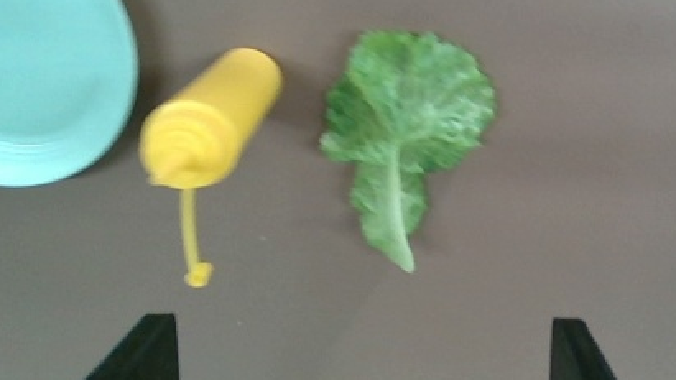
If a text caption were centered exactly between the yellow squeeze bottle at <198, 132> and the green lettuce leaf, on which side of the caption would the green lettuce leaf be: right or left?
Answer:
right
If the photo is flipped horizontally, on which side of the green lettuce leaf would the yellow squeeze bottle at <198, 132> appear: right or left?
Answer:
right
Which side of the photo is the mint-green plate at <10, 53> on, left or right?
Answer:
left
